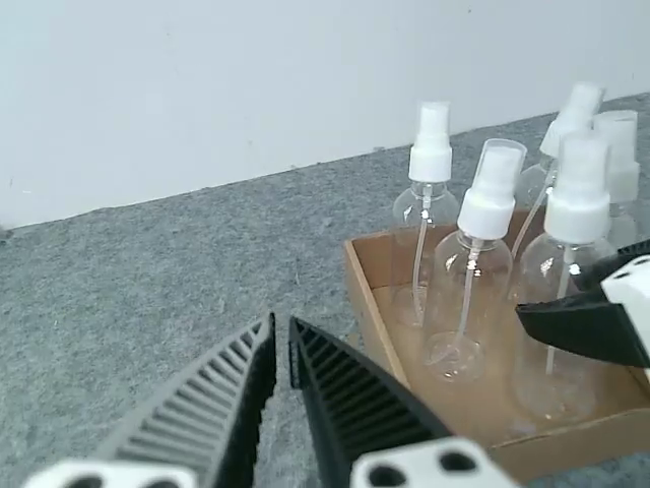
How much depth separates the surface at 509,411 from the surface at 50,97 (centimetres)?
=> Approximately 13 cm.
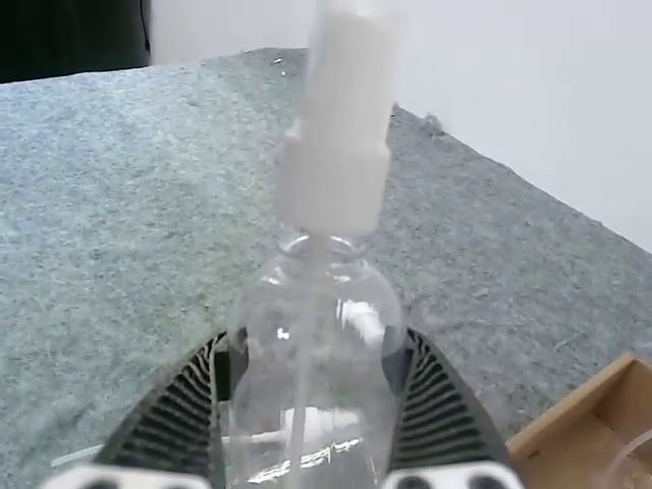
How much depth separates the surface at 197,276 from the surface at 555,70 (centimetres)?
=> Approximately 9 cm.
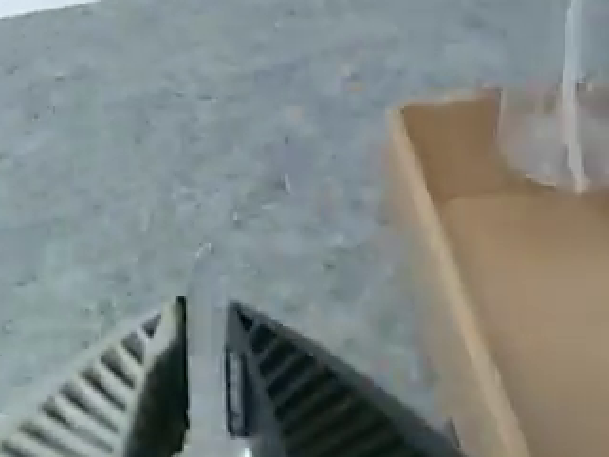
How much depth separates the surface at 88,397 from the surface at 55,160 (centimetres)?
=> Approximately 36 cm.
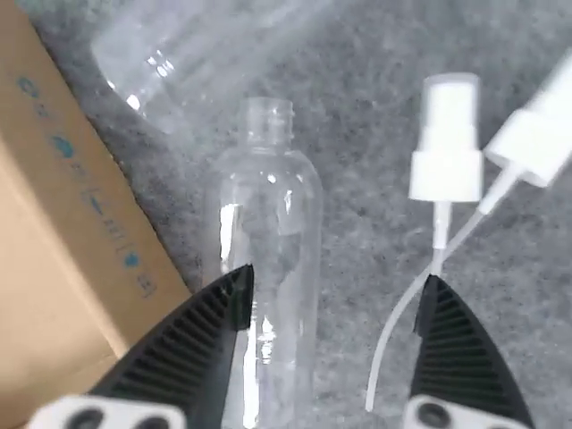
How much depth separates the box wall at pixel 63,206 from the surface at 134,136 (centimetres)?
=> Approximately 4 cm.
